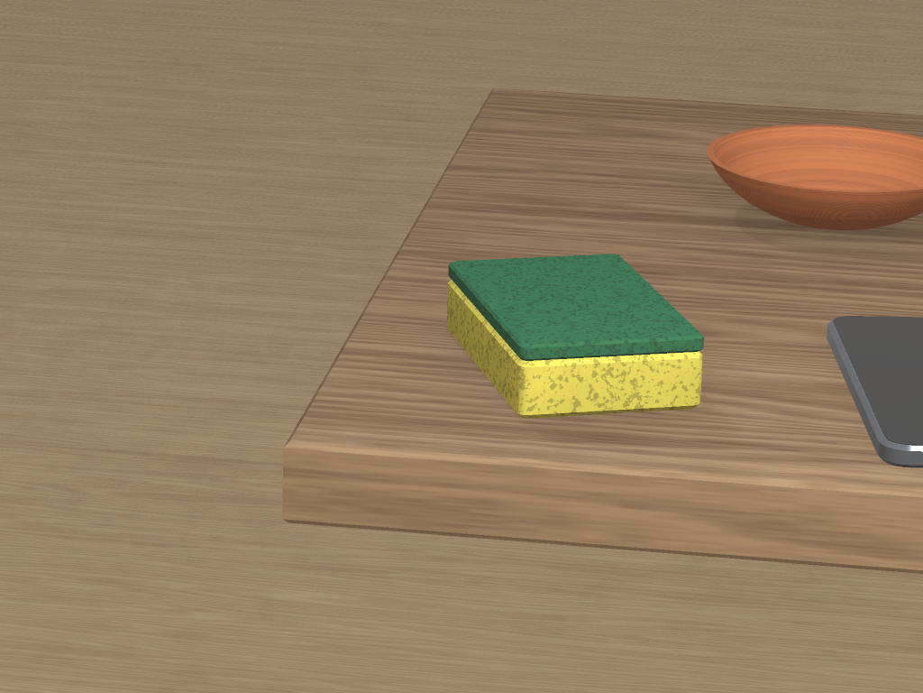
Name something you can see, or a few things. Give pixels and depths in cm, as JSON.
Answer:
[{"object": "sponge", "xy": [574, 336], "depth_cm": 119.9}]

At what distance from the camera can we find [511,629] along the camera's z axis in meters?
3.15

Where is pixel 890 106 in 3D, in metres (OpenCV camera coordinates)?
(0.644, -0.361, 5.115)

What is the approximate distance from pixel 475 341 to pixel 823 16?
4.52 m

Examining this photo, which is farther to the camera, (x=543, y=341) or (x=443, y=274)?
(x=443, y=274)

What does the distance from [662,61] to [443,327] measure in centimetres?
408.8

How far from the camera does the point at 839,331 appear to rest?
1.28 metres

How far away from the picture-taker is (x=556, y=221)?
1.44 metres

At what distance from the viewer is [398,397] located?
1216 mm

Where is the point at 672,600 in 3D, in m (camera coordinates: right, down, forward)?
(0.200, 0.240, 3.227)

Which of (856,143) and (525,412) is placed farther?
(856,143)

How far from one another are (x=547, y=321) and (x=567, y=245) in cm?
19.4

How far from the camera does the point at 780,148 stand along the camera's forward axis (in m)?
1.50

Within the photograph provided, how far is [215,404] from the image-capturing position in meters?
3.73

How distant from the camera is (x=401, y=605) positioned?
3197 millimetres

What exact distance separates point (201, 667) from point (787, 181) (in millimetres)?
1639

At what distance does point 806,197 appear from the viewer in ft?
4.62

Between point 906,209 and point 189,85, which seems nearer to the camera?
point 906,209
